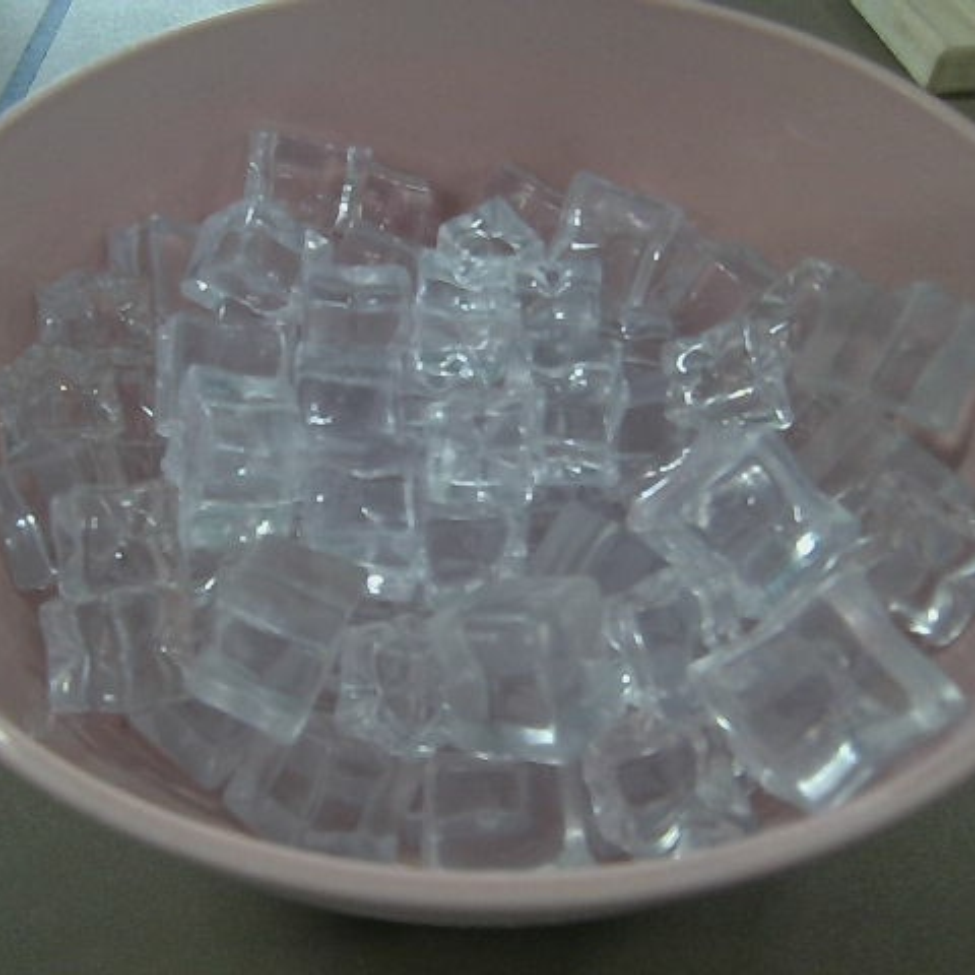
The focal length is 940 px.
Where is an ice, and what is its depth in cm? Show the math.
Position in the image: (285, 600)
Edges: (235, 715), (307, 549)
Span in pixels = √((307 − 235)² + (715 − 549)²) = 181 px
Actual span ≈ 3.0 cm
Depth = focal length × actual span / span in pixels = 940 × 3.0 / 181 = 15.6 cm
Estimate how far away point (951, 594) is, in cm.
14.5
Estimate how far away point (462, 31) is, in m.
0.218
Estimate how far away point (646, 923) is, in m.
0.180
